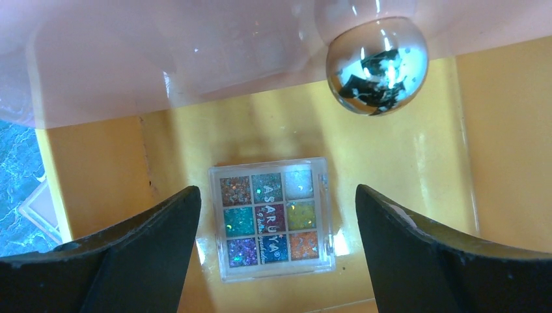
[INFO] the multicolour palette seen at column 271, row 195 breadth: 7.0 cm.
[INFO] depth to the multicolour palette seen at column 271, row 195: 17.1 cm.
